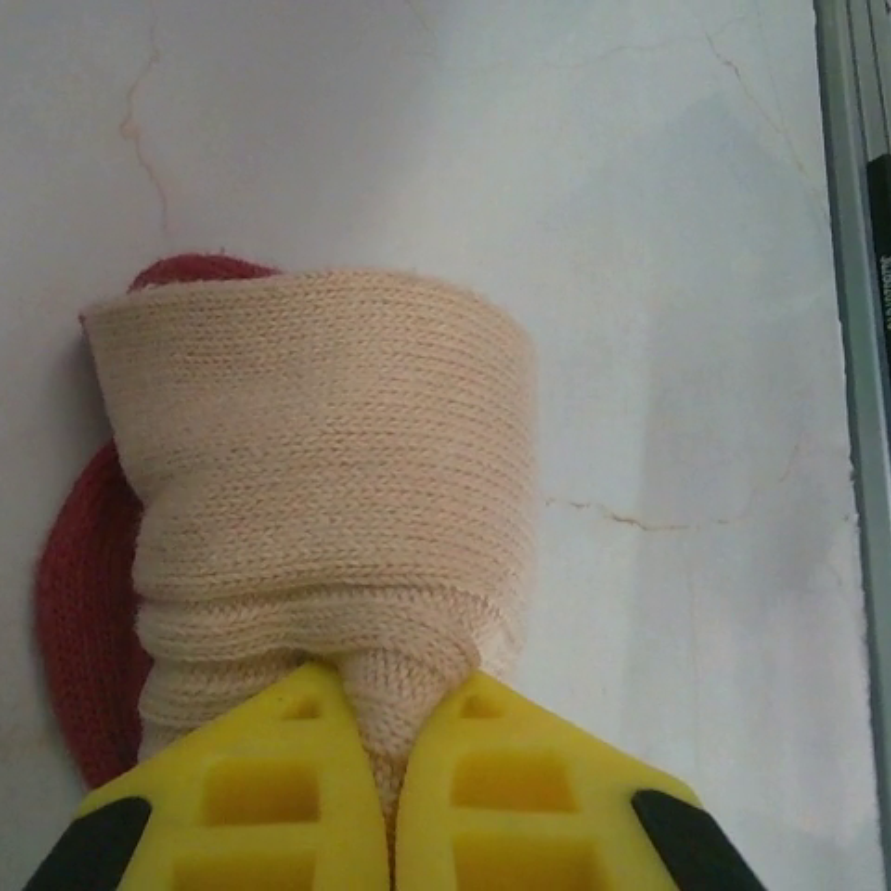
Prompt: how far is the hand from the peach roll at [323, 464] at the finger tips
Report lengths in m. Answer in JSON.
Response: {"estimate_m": 0.035}

